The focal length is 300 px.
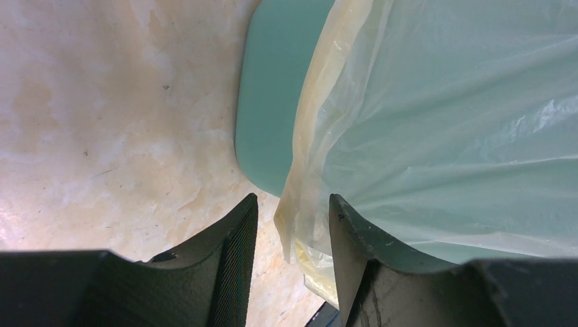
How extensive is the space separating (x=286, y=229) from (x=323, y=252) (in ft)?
0.08

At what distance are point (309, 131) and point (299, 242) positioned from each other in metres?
0.06

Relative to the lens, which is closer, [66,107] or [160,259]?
[160,259]

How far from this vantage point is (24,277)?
3.2 centimetres

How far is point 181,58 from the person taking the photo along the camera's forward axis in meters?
0.20

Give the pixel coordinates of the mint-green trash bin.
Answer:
(272, 102)

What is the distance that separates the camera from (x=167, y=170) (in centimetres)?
21.3

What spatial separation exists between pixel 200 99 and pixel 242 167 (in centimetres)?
7.2

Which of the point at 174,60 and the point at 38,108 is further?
the point at 174,60

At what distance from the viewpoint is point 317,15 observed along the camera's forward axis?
0.664 ft

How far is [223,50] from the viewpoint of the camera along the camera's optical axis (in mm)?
227

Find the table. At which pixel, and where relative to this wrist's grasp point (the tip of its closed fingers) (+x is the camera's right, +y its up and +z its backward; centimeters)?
(103,122), offset (-11.3, 4.3, -2.3)

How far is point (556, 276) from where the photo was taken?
3.2 cm

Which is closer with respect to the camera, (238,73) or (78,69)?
(78,69)

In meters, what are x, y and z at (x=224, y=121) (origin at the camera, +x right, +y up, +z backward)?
(-0.057, 0.035, -0.244)

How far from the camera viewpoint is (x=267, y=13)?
0.23 metres

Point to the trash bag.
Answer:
(444, 122)

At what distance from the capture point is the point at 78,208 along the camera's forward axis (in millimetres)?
173

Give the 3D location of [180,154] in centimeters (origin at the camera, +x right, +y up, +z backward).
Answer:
(-8.4, 0.7, -21.9)

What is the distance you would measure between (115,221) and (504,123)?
261 millimetres
